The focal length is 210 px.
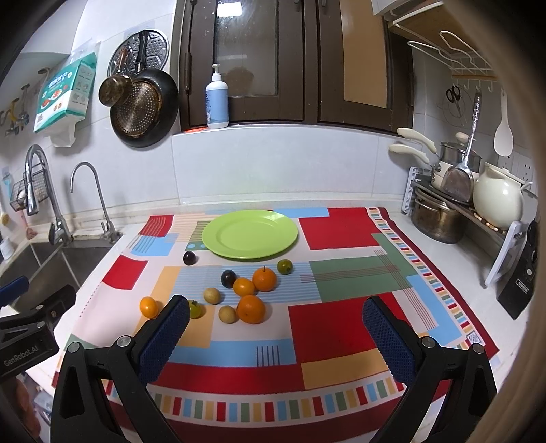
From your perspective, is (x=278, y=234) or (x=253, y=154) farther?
(x=253, y=154)

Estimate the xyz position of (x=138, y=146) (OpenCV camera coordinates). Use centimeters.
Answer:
(-38.2, -24.3, 45.3)

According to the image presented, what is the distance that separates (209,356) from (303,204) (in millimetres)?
462

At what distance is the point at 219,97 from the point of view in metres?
0.44

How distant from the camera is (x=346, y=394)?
180 millimetres

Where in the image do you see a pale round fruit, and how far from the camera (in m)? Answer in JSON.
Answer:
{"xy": [228, 314], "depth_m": 0.269}

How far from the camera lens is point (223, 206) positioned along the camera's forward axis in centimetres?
56.8

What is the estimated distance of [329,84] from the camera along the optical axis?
48.3cm

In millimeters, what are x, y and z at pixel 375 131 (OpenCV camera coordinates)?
(320, -331, 564)

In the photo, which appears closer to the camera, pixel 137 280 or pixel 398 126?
pixel 137 280

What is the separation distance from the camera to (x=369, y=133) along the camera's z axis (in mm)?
511

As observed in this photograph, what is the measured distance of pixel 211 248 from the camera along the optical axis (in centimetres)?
41.1

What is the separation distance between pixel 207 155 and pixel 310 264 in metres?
0.38

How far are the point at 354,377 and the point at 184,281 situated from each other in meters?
0.31

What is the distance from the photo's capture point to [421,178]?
1.752 feet

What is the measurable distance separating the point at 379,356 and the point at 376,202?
19.57 inches

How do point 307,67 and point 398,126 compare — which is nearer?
point 307,67

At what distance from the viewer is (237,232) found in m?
0.49

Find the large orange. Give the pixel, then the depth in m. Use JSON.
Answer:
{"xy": [252, 309], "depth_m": 0.264}
